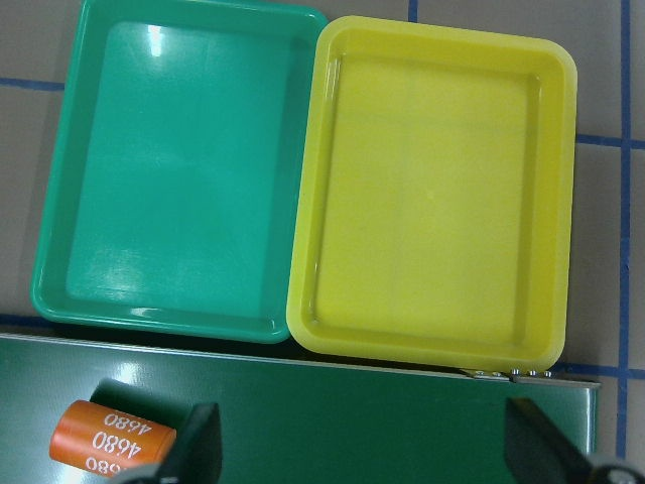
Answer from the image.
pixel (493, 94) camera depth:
49 cm.
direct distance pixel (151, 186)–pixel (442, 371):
33 cm.
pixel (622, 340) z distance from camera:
47 cm.
